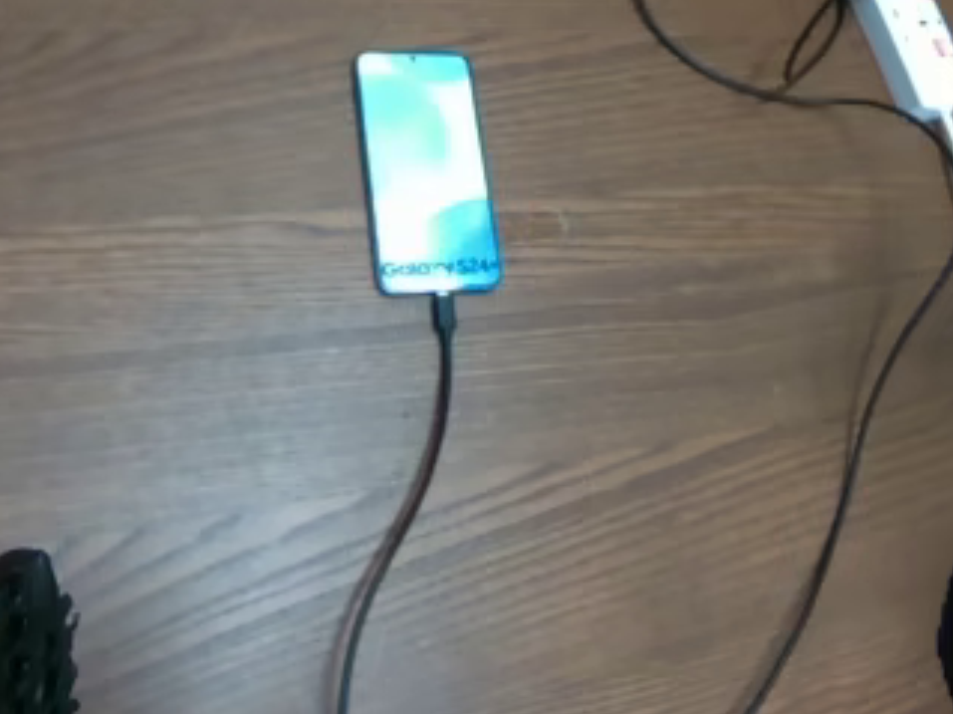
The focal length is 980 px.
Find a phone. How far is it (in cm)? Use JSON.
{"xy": [431, 198], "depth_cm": 58.4}
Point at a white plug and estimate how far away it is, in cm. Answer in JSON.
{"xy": [894, 7], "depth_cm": 74.0}
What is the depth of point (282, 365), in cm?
53.1
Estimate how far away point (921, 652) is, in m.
0.593
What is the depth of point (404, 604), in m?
0.508
